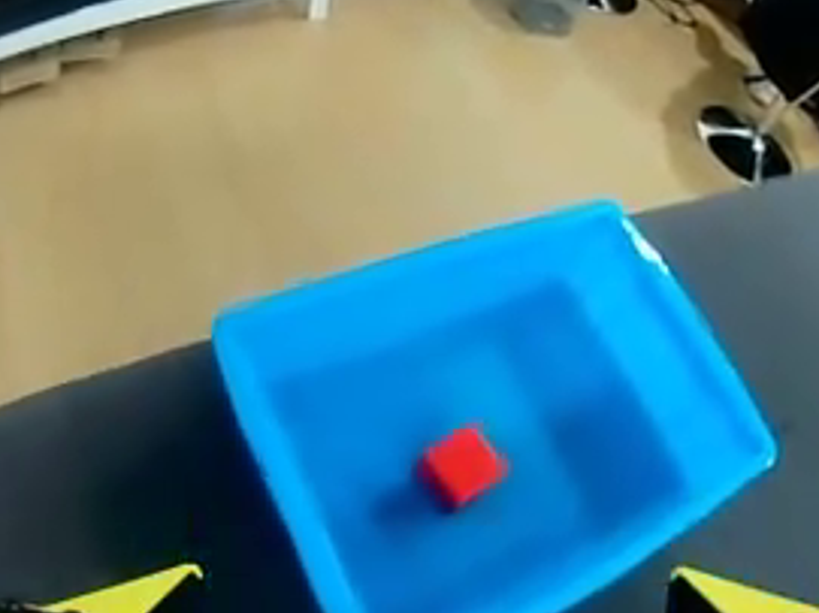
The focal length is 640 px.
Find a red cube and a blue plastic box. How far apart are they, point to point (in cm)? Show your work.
Red cube: at (460, 466), depth ~ 28.6 cm
Blue plastic box: at (548, 333), depth ~ 36.7 cm
Difference in the image plane ~ 8.3 cm
Depth difference = 36.7 - 28.6 = 8.1 cm
Distance = sqrt(difference in the image plane**2 + depth difference**2) = sqrt(8.3**2 + 8.1**2) = 11.6 cm
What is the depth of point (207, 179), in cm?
125.2
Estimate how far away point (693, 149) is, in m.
1.67
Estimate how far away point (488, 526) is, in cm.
30.7
